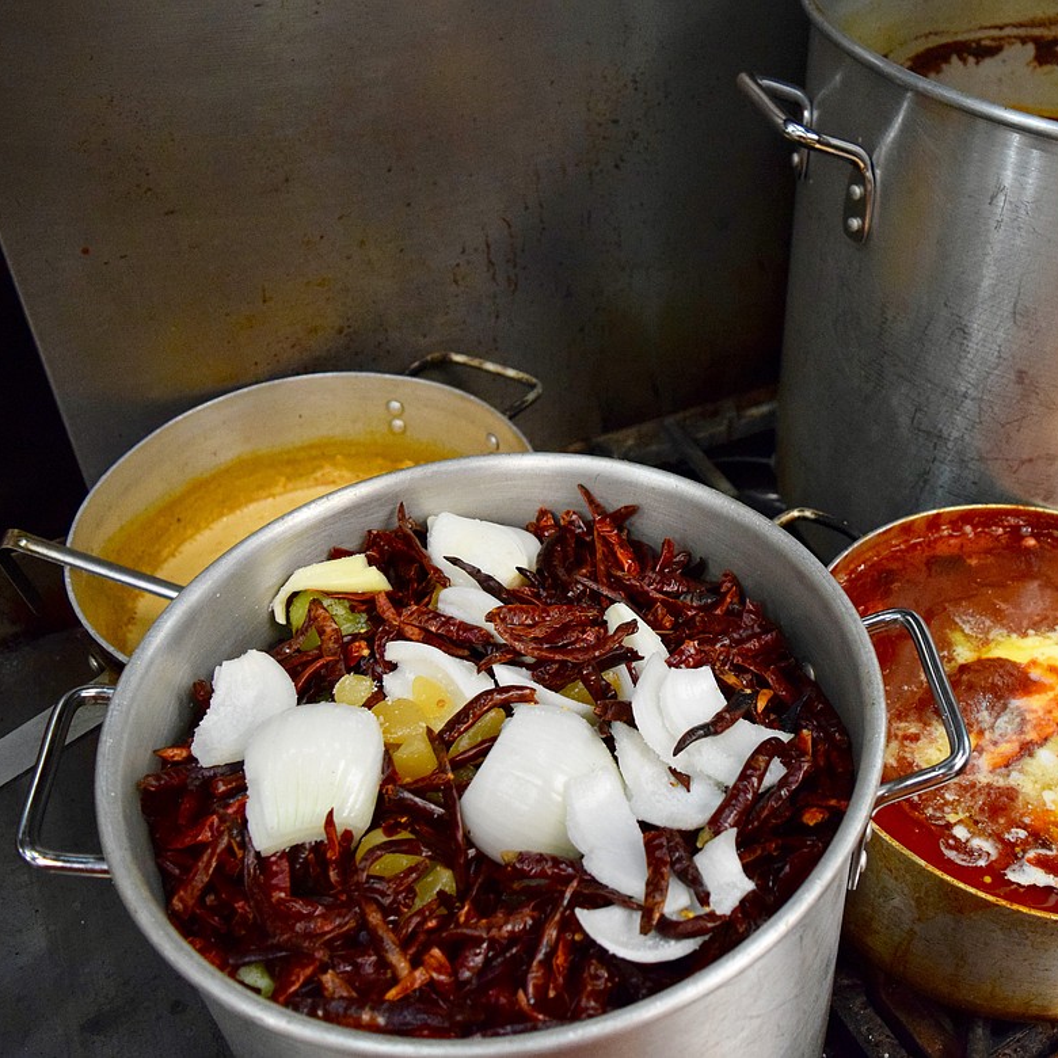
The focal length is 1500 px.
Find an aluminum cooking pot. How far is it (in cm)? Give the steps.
Position in the image: (257, 476)
Edge pixels: (19, 586), (509, 366)
Size in the image = sqrt((509 - 19)^2 + (586 - 366)^2) = 537 px
Physical size ≈ 34.0 cm
Depth = focal length * physical size / size in the image = 1500 * 34.0 / 537 = 95.0 cm
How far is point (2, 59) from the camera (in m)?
0.82
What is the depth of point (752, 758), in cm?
63.0
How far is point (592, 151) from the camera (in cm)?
104.9
